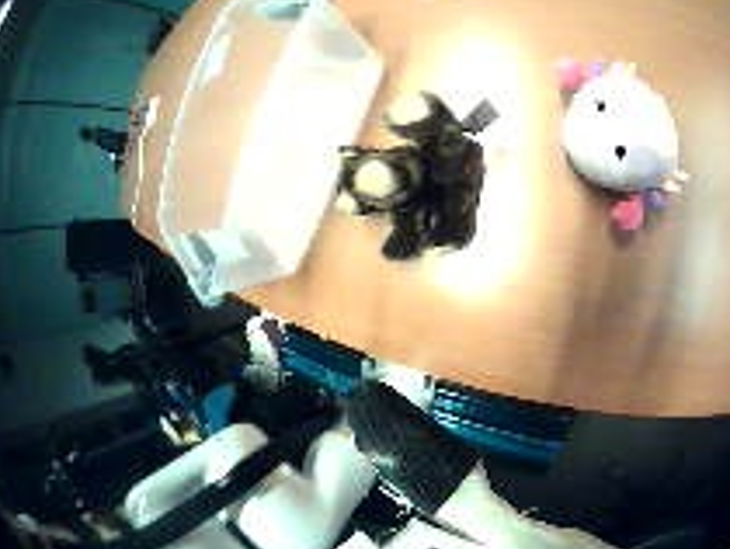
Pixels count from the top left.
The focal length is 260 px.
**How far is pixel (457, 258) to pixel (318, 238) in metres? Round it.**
0.24 m

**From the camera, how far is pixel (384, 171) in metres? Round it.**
0.21 m

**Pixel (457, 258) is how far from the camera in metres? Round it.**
0.33 m

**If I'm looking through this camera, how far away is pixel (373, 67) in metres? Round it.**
0.31 m

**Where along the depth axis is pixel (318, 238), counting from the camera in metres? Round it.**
0.45 m

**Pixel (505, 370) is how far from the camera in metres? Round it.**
0.31 m

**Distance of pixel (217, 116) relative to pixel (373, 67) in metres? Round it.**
0.31 m

